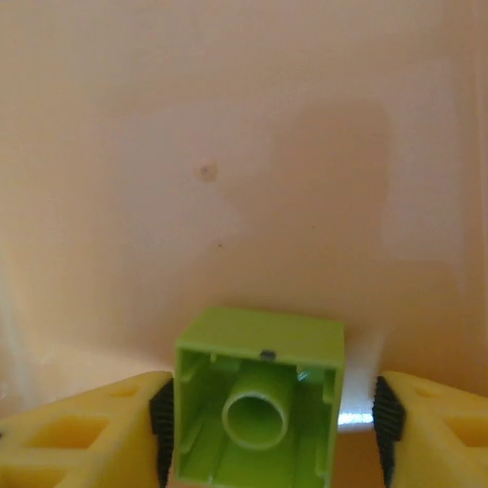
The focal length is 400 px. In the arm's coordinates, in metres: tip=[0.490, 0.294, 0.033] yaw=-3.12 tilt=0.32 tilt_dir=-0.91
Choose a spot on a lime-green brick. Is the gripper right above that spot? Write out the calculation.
Lime-green brick: at (258, 351)
Going straight down, the gripper lands at: (276, 390)
Gap right in the picture ≈ -0.002 m
Gap up in the picture ≈ 0.016 m
Picture right, in the arm's axes = (cos(yaw), sin(yaw)) = (cos(-3.12), sin(-3.12)) = (-1.000, -0.022)
Picture up, in the arm's axes = (-sin(yaw), cos(yaw)) = (0.022, -1.000)
Move = gap right * picture right + gap up * picture up = -0.002 * (-1.000, -0.022) + 0.016 * (0.022, -1.000) = (0.002, -0.016) m
New position = tip + move = (0.490, 0.294) + (0.002, -0.016) = (0.492, 0.278) m
Distance to move = sqrt(0.002^2 + (-0.016)^2) = 0.016 m
Lined up (within 0.02 m)? 0.016 < 0.02, so yes
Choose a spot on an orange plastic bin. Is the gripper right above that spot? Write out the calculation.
Orange plastic bin: at (251, 153)
Going straight down, the gripper lands at: (276, 390)
Gap right in the picture ≈ -0.007 m
Gap up in the picture ≈ 0.055 m
Picture right, in the arm's axes = (cos(yaw), sin(yaw)) = (cos(-3.12), sin(-3.12)) = (-1.000, -0.022)
Picture up, in the arm's axes = (-sin(yaw), cos(yaw)) = (0.022, -1.000)
Move = gap right * picture right + gap up * picture up = -0.007 * (-1.000, -0.022) + 0.055 * (0.022, -1.000) = (0.008, -0.055) m
New position = tip + move = (0.490, 0.294) + (0.008, -0.055) = (0.498, 0.239) m
Distance to move = sqrt(0.008^2 + (-0.055)^2) = 0.056 m
Lined up (within 0.02 m)? 0.056 >= 0.02, so no
